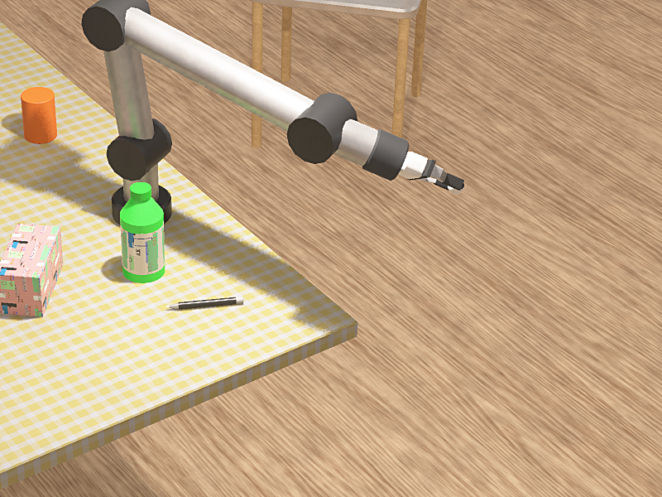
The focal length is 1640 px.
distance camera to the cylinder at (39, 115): 2.68 meters
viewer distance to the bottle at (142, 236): 2.36 meters
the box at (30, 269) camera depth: 2.30 meters
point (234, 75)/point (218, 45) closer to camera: point (234, 75)
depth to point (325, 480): 3.37 meters
